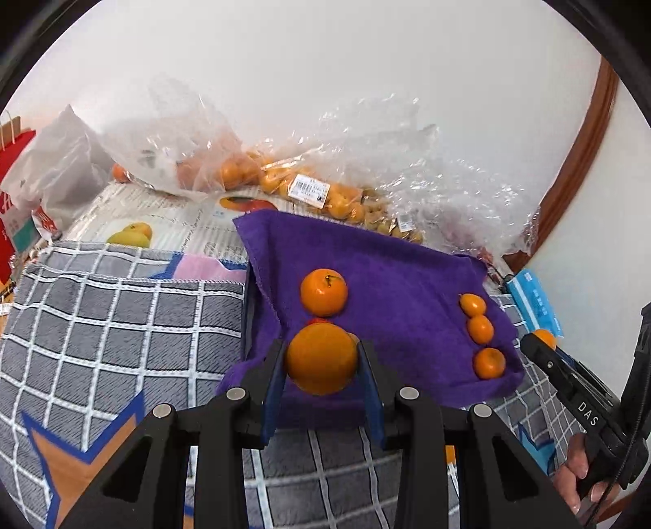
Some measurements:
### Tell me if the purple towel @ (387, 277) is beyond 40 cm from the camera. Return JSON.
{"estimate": false}

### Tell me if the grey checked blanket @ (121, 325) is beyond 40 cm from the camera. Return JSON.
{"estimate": false}

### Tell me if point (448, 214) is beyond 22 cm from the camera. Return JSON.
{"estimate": true}

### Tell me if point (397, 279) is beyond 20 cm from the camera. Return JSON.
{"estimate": true}

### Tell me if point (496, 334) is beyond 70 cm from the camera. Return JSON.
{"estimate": false}

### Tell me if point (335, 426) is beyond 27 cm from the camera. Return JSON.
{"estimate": false}

